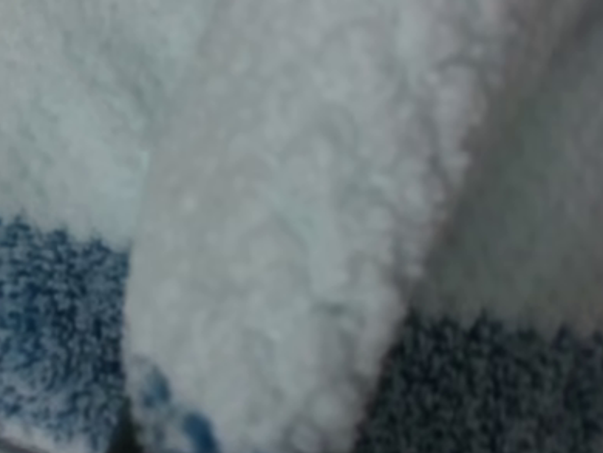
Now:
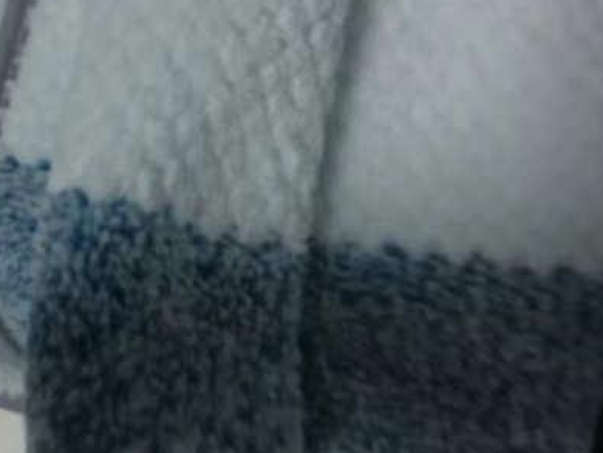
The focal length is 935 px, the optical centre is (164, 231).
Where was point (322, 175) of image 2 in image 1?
hidden
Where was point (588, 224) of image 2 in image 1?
[581, 283]
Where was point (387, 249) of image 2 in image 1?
hidden
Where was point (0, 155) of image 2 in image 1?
out of view
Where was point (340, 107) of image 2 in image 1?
hidden
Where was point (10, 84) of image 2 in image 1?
out of view
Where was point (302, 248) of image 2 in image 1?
hidden
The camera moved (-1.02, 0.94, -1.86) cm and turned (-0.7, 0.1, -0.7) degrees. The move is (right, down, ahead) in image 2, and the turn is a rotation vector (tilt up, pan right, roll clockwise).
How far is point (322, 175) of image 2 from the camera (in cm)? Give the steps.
Match in image 1: hidden, so can't triangulate
Estimated depth ≈ 19.2 cm
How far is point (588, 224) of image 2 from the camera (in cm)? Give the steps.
Match in image 1: (581, 283)
Lens distortion: small
Without the rotation = (581, 283) rotated by (0.7, -0.1, 0.7) degrees = (578, 277)
Disparity in y = 277 - 224 = 53 px
Pixels from centre = 277 - 231 = 46 px
Depth = (focal length * move down - pixels from centre * move ahead) / disparity = (935 * 0.94 - 46 * (-1.86)) / 53 = (878.9 - (-85.56)) / 53 = 964.46 / 53 = 18.2 cm
